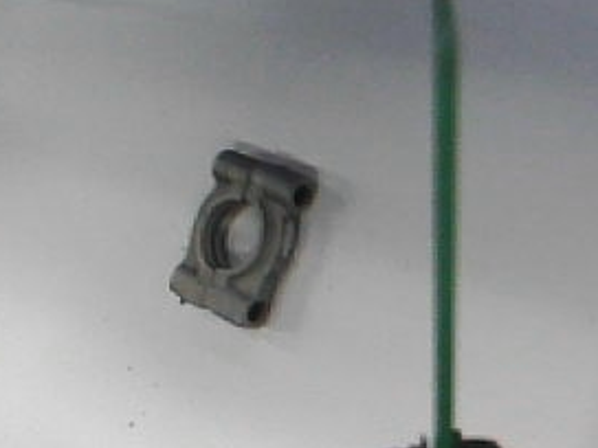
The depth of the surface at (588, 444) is 28 centimeters.
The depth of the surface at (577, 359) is 28 centimeters.
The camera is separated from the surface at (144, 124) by 42 centimeters.
